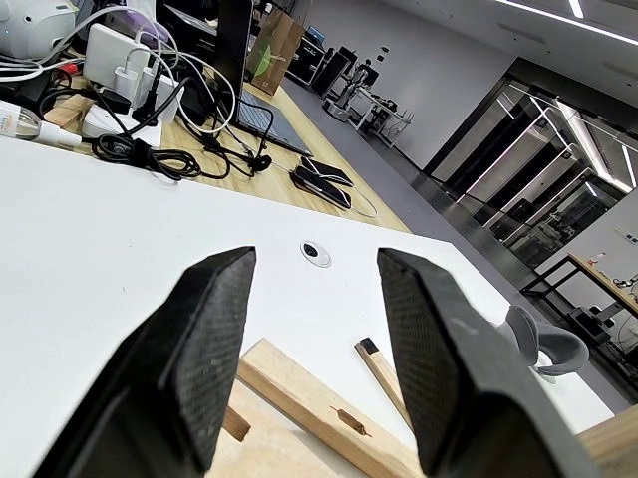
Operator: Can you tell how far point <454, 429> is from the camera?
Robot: 5.5 cm
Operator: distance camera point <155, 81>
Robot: 43.7 cm
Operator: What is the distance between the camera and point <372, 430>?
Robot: 26.1 cm
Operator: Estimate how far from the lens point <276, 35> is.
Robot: 112.1 cm
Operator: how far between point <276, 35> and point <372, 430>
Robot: 129.0 cm
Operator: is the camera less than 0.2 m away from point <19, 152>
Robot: No
